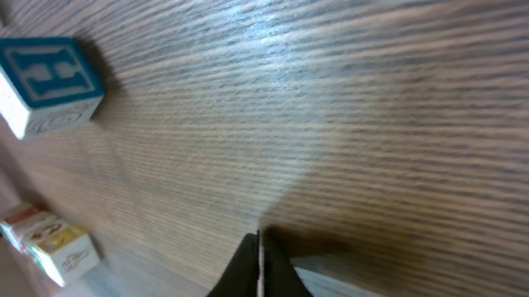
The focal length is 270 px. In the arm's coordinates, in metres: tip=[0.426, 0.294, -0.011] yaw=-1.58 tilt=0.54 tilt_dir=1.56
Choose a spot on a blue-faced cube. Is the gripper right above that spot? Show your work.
Blue-faced cube: pixel (50, 85)
Going straight down, the gripper lands at: (265, 240)
Error right in the picture ≈ -0.088 m
Error up in the picture ≈ 0.050 m
Picture right, in the arm's axes = (cos(yaw), sin(yaw)) = (cos(-1.58), sin(-1.58)) = (-0.009, -1.000)
Picture up, in the arm's axes = (-sin(yaw), cos(yaw)) = (1.000, -0.009)
Move = error right × picture right + error up × picture up = -0.088 × (-0.009, -1.000) + 0.050 × (1.000, -0.009) = (0.051, 0.088) m
Goal = tip + move = (0.426, 0.294) + (0.051, 0.088) = (0.477, 0.382) m
Length of the move = √(0.051² + 0.088²) = 0.102 m
Lined up (within 0.02 m)? 0.102 ≥ 0.02, so no
